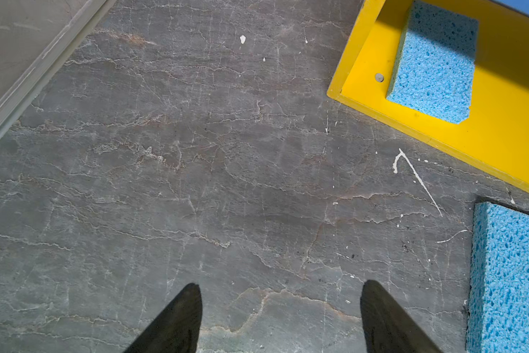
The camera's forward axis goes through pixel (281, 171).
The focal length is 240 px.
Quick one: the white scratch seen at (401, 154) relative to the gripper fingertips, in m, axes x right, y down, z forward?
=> (0.120, -0.058, 0.148)
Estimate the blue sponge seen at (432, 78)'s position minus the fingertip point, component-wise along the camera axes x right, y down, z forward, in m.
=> (0.148, -0.128, 0.144)
